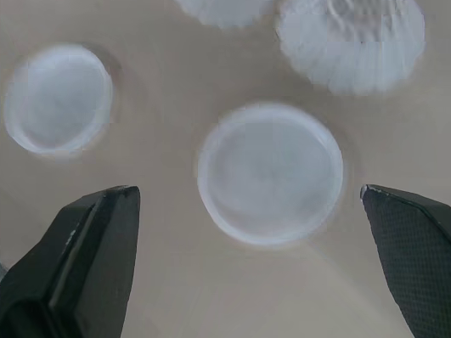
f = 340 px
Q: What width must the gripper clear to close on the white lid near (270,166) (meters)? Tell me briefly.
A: 0.071 m, roughly.
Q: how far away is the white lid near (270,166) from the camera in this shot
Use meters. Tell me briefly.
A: It's about 0.166 m away.
